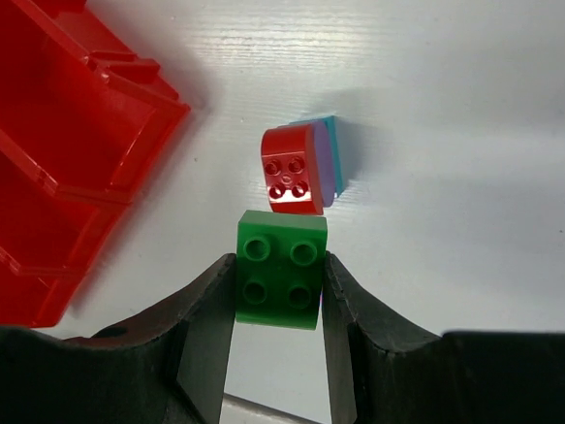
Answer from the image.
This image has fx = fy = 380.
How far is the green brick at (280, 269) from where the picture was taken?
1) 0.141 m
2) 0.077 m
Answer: 1) 0.141 m
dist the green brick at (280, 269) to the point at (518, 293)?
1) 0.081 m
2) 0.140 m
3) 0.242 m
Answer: 3) 0.242 m
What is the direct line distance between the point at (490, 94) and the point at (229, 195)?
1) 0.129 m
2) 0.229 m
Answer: 2) 0.229 m
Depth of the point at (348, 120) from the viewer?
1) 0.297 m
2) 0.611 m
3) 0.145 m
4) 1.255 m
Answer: 1) 0.297 m
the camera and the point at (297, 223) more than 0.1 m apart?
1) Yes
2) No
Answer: 1) Yes
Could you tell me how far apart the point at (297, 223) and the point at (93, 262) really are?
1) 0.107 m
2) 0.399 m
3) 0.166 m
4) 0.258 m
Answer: 2) 0.399 m
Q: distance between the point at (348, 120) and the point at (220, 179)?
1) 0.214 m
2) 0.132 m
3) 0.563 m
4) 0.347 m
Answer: 2) 0.132 m
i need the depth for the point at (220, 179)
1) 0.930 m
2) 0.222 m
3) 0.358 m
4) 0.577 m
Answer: 3) 0.358 m
